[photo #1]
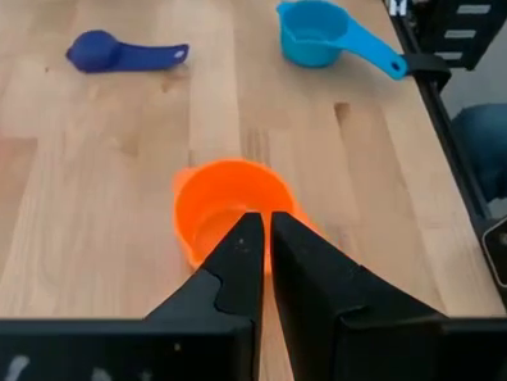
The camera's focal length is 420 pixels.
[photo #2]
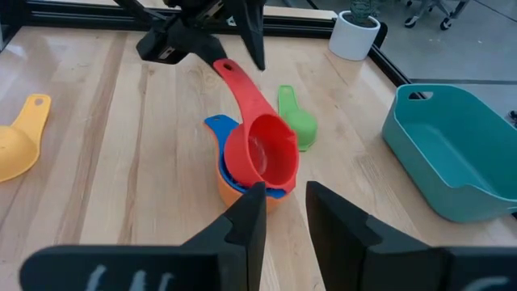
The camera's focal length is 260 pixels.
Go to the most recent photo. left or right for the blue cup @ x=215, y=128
left
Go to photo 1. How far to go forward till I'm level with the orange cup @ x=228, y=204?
I'd say 196 mm.
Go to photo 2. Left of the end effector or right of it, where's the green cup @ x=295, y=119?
Confirmed: right.
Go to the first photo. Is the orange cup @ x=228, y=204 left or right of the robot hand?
That's left.
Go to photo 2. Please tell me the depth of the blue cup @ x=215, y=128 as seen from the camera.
Close to 299 mm.
